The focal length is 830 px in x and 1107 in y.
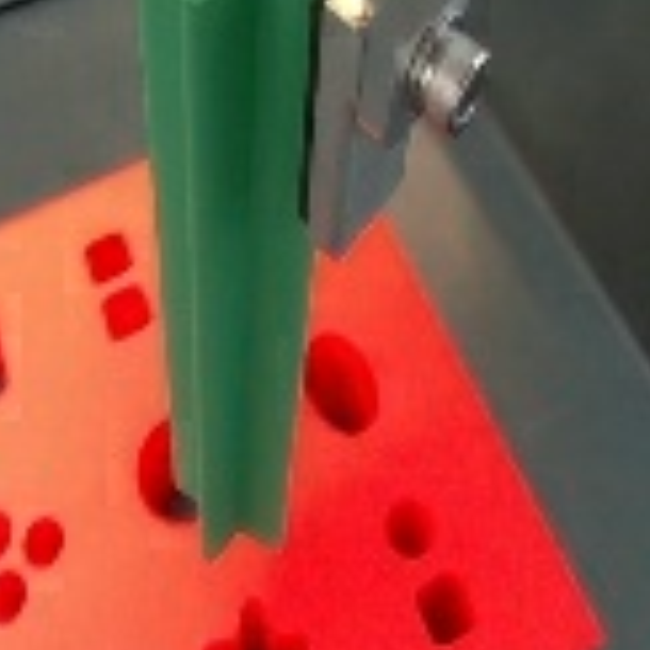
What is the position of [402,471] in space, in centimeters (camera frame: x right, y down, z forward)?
(2.9, 4.2, 32.7)

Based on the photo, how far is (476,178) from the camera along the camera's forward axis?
46.0cm

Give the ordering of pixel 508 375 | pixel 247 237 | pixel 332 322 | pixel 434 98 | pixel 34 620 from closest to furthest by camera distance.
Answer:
pixel 434 98 < pixel 247 237 < pixel 34 620 < pixel 332 322 < pixel 508 375

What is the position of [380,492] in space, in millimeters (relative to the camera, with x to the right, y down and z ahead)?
(20, 48, 322)

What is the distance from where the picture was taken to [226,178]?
137mm

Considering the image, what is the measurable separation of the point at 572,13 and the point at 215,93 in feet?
1.101

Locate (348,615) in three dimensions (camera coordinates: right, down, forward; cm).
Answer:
(0.8, 7.7, 30.2)

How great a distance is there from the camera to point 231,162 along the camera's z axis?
0.137 meters

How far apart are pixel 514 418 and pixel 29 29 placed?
13.00 inches

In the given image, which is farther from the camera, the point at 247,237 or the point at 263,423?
the point at 263,423

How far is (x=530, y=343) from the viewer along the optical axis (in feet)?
1.364

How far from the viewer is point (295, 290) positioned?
6.37 inches

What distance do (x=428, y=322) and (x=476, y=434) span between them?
42 millimetres

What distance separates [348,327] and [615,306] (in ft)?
0.495

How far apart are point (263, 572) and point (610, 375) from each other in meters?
0.194

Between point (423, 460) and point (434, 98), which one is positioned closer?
point (434, 98)

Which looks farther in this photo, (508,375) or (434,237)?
(434,237)

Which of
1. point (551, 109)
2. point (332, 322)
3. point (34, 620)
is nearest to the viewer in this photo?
point (34, 620)

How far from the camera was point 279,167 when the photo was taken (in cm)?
14.0

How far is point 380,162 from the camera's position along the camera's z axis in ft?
0.418

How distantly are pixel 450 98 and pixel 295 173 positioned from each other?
36 mm

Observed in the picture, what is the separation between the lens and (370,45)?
10.6 cm

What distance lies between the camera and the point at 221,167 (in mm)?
134
